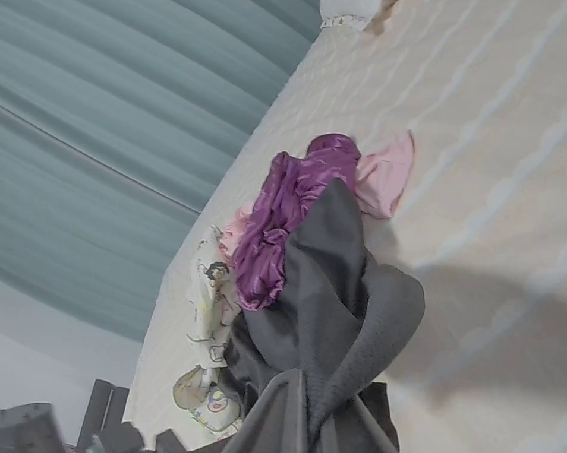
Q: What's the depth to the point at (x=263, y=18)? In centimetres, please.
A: 131.6cm.
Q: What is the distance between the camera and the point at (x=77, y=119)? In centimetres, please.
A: 149.8cm.
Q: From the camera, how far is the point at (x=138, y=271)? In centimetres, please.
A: 218.1cm.
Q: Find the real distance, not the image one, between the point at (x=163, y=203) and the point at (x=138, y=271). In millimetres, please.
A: 664mm.
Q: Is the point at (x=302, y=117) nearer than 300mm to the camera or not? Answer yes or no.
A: No.
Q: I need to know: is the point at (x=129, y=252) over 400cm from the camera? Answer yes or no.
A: No.
